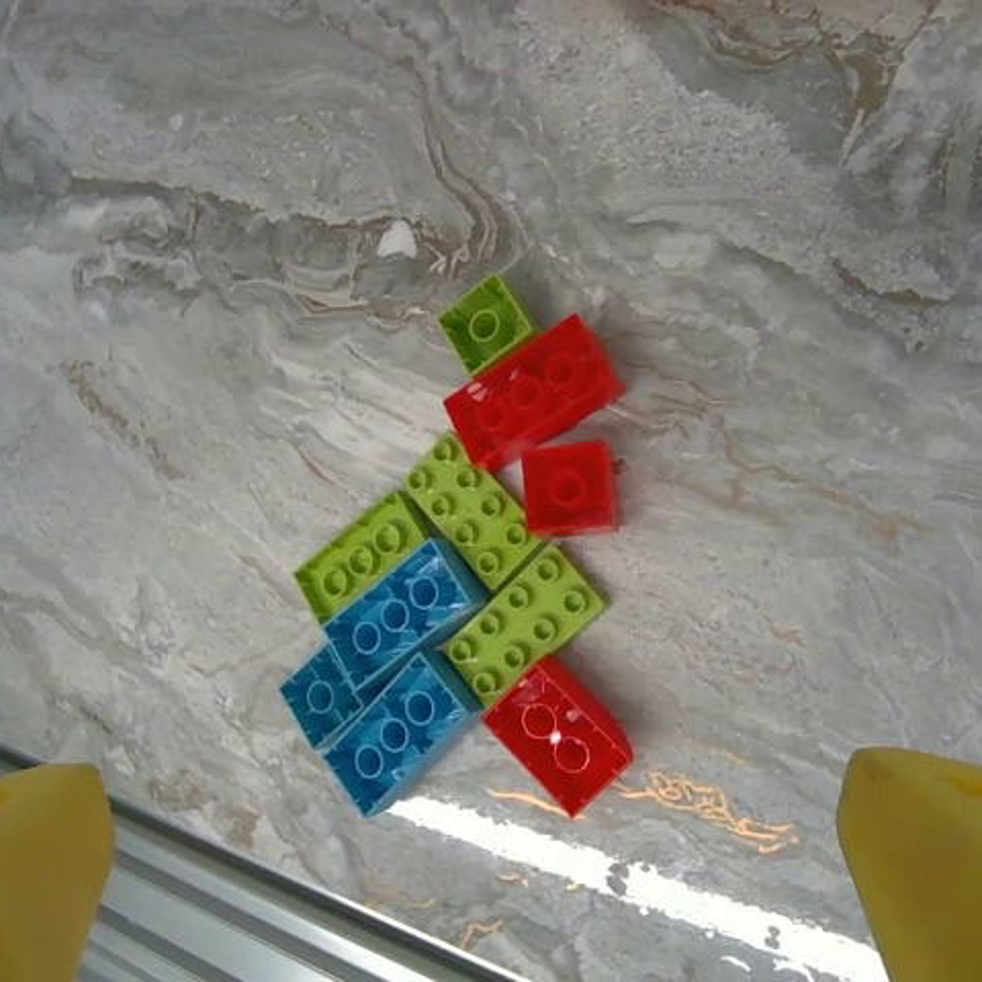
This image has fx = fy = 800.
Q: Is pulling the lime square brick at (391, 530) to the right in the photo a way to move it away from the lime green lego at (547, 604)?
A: no
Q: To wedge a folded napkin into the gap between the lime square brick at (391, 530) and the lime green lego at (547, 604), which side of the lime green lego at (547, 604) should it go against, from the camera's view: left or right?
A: left
